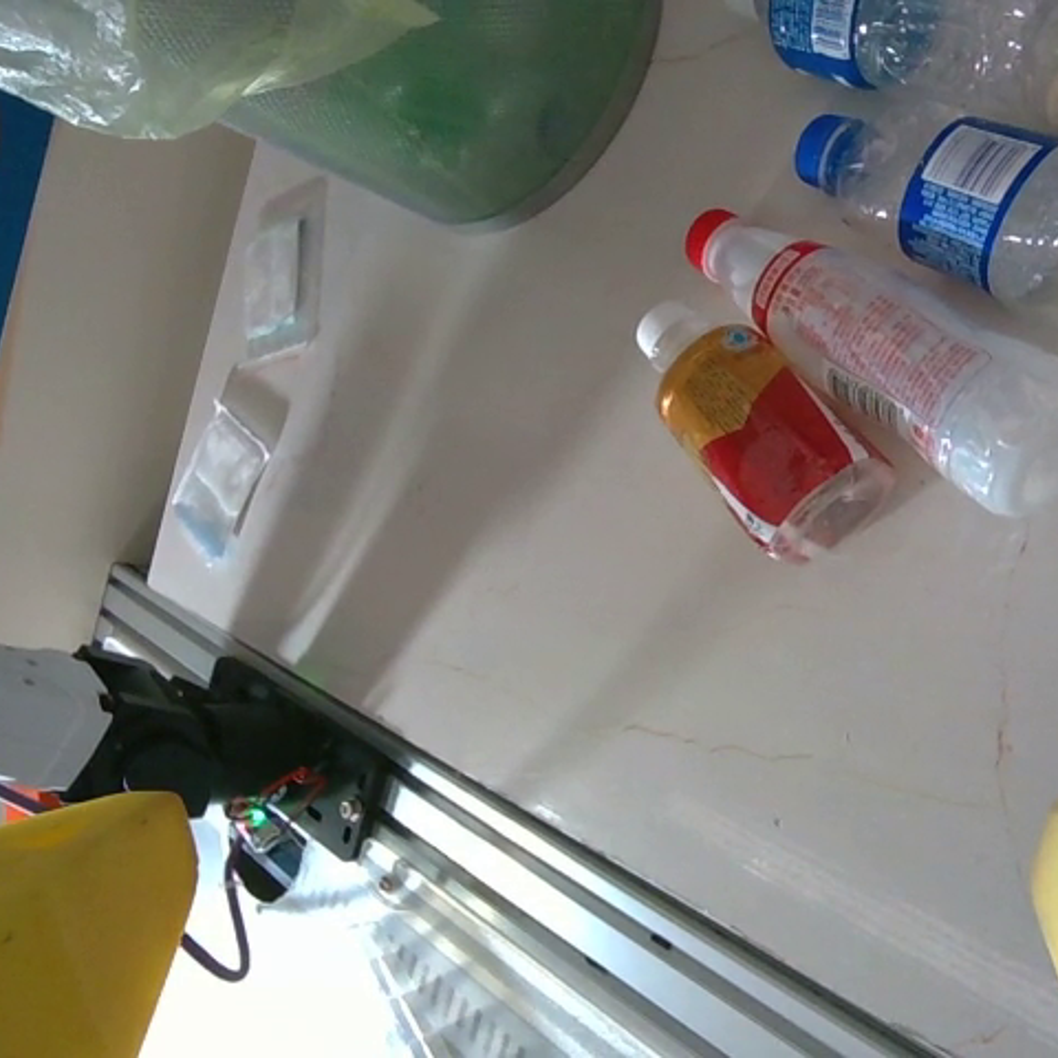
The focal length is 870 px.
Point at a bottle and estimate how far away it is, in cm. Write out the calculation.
Position in the image: (999, 413)
Edge pixels: (859, 406), (920, 289)
Apparent size = sqrt((920 - 859)^2 + (406 - 289)^2) = 132 px
Actual size ≈ 4.7 cm
Depth = focal length * actual size / apparent size = 870 * 4.7 / 132 = 31.0 cm
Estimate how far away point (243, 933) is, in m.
0.58
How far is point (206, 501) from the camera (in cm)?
68.7
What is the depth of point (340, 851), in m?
0.53
